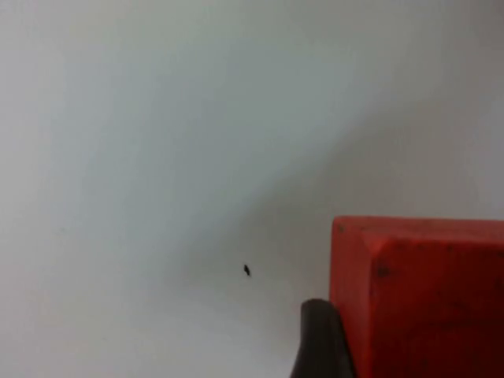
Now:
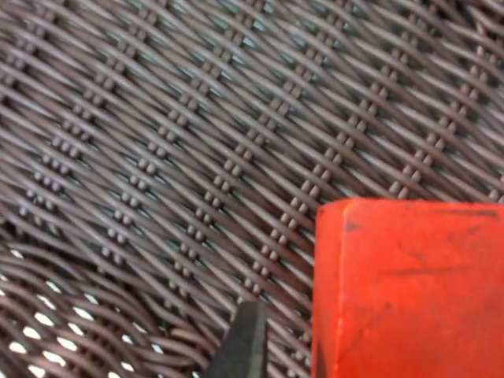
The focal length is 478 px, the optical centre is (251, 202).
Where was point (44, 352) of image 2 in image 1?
out of view
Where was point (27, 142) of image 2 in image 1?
out of view
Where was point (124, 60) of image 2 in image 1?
out of view
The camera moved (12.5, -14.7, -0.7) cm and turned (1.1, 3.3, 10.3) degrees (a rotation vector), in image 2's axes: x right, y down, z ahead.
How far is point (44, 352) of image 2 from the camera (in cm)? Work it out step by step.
Match in image 1: out of view, so can't triangulate
Estimated depth ≈ 15.8 cm
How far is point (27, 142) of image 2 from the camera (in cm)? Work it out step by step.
Match in image 1: out of view, so can't triangulate
Estimated depth ≈ 16.1 cm
